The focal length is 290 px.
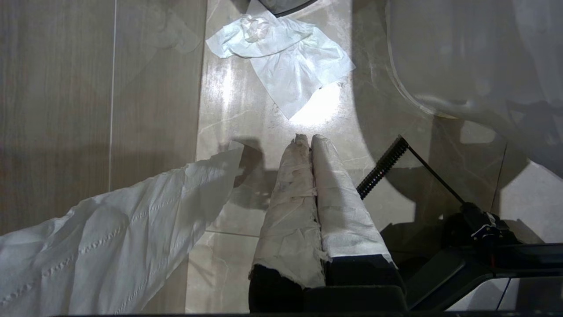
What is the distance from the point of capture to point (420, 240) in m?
0.586

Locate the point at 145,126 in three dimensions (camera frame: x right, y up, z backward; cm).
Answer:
(-16.8, 4.5, -35.1)

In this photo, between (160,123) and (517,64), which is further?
(160,123)

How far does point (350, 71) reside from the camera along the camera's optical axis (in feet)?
1.766

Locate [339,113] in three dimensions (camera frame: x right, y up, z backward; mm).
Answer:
(110, 95, -551)

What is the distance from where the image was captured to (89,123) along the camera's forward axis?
0.814ft

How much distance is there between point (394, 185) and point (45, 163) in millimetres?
538

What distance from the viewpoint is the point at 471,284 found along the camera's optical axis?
0.328m

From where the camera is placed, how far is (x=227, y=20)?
1.724 ft

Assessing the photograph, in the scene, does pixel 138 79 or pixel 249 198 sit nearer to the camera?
pixel 138 79

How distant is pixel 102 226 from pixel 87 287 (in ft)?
0.074

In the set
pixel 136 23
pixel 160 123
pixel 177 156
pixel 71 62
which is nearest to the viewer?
pixel 71 62

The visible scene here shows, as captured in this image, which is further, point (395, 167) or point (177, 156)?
point (395, 167)

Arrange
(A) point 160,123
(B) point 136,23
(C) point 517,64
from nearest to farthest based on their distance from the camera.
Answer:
(C) point 517,64, (B) point 136,23, (A) point 160,123

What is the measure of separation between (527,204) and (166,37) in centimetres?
72.6

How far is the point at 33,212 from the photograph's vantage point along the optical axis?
202 millimetres

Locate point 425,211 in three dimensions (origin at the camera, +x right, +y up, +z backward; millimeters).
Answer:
(291, -98, -576)

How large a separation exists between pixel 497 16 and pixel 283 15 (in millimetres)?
342

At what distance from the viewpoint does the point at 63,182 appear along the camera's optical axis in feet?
0.744

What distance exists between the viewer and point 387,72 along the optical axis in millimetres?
539

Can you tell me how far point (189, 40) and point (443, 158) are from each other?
515 mm

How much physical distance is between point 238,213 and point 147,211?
42.7cm

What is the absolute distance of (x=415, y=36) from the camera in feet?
1.457
